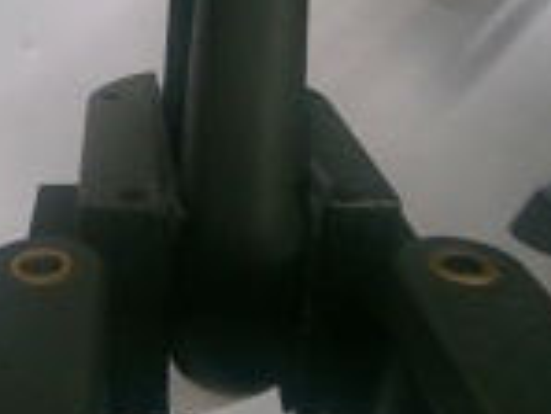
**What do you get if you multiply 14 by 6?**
Multiplying 14 by 6 gives 84.

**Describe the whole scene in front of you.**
Dark gripper parts fill much of the view, with a thick dark bar running down the middle and a jaw on each side. Behind them is a pale, blurry surface with faint shadows at the upper right. Part of a dark object shows at the right edge.

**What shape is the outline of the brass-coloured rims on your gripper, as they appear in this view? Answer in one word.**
Oval

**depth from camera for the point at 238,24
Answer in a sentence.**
I'd estimate 8.8 cm.

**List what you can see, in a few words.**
Dark gripper parts, pale surface, dark object at right edge

